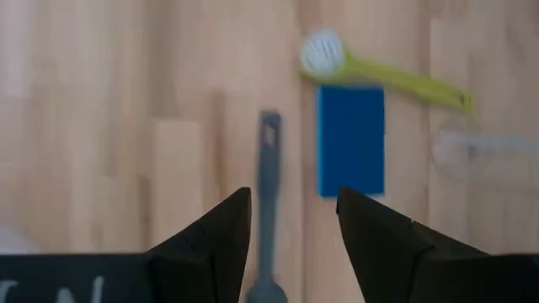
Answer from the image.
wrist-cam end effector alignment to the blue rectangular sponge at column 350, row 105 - 6.3 cm right, 1.1 cm up.
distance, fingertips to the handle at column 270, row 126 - 15.5 cm.
